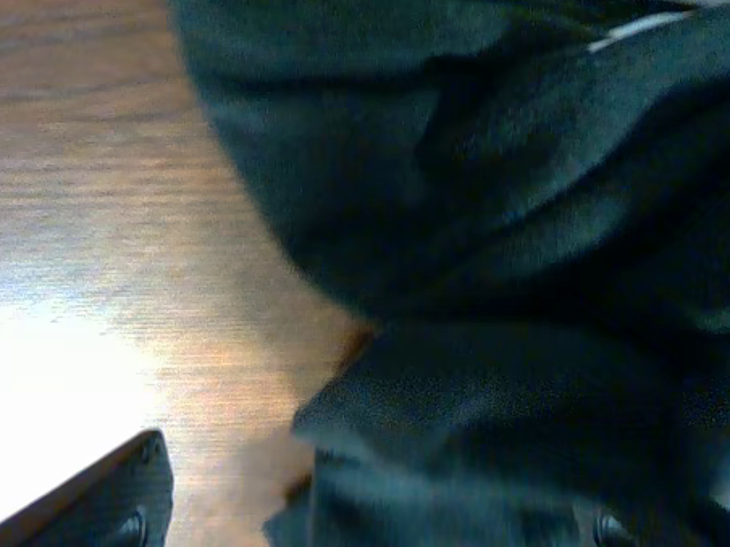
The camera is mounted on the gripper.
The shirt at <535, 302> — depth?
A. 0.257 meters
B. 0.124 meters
B. 0.124 meters
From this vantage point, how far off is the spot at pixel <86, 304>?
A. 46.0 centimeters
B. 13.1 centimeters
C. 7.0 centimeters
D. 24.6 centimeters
B. 13.1 centimeters
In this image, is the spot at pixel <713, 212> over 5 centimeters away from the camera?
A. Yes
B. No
A. Yes
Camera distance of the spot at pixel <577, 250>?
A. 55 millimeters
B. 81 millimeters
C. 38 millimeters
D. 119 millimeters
D. 119 millimeters
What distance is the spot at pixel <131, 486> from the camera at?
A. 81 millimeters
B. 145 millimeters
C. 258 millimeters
A. 81 millimeters
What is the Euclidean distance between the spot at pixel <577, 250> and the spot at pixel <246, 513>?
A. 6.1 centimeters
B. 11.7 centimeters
B. 11.7 centimeters
